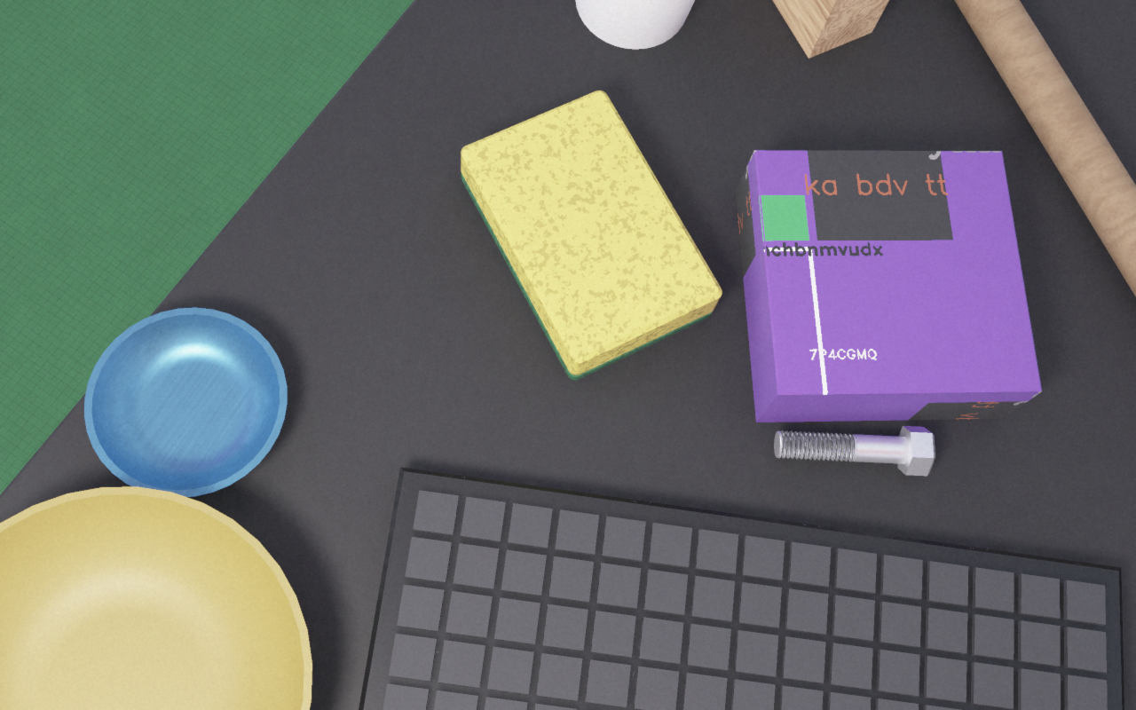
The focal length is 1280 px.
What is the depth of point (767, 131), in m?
0.598
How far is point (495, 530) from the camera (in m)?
0.509
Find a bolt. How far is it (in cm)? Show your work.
Pixel: (863, 448)
Edge pixels: (774, 450), (934, 450)
Apparent size = 934 - 774 = 160 px
Real size ~ 6.7 cm
Depth = focal length * real size / apparent size = 1280 * 6.7 / 160 = 53.6 cm
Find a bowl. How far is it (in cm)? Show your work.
Pixel: (185, 401)
Edge pixels: (88, 382), (283, 419)
Apparent size = sqrt((283 - 88)**2 + (419 - 382)**2) = 198 px
Real size ~ 8.0 cm
Depth = focal length * real size / apparent size = 1280 * 8.0 / 198 = 51.7 cm
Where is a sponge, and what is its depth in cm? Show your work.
Pixel: (588, 233)
Edge pixels: (528, 119), (651, 344)
Apparent size = sqrt((651 - 528)**2 + (344 - 119)**2) = 256 px
Real size ~ 11.3 cm
Depth = focal length * real size / apparent size = 1280 * 11.3 / 256 = 56.5 cm
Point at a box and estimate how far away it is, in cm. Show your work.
Pixel: (883, 287)
Edge pixels: (743, 286), (1024, 282)
Apparent size = sqrt((1024 - 743)**2 + (286 - 282)**2) = 281 px
Real size ~ 11.7 cm
Depth = focal length * real size / apparent size = 1280 * 11.7 / 281 = 53.3 cm
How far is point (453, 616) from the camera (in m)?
0.497
